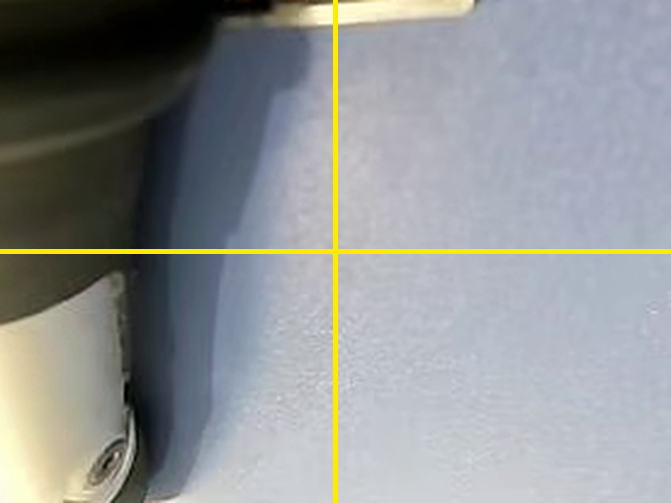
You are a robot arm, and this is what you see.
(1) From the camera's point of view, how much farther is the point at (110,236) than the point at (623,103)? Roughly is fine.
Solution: 20 millimetres farther.
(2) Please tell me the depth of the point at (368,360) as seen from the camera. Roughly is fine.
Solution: Close to 104 millimetres.
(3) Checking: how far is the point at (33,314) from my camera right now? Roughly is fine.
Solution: It's about 98 millimetres away.
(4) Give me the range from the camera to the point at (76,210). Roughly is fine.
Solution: The point at (76,210) sits about 93 millimetres away.
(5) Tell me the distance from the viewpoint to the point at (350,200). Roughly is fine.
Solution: About 96 millimetres from the camera.
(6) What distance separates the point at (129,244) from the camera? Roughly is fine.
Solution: The camera is 107 millimetres from the point at (129,244).
